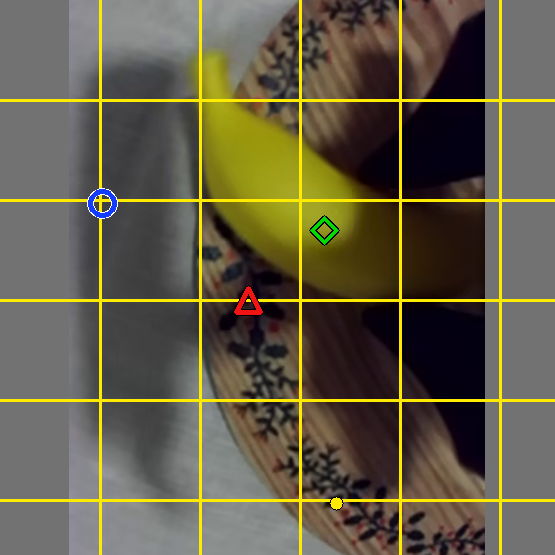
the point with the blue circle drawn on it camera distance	0.144 m
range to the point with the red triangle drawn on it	0.137 m
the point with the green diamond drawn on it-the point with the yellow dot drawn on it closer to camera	the point with the green diamond drawn on it
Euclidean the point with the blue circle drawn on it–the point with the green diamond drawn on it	0.082 m
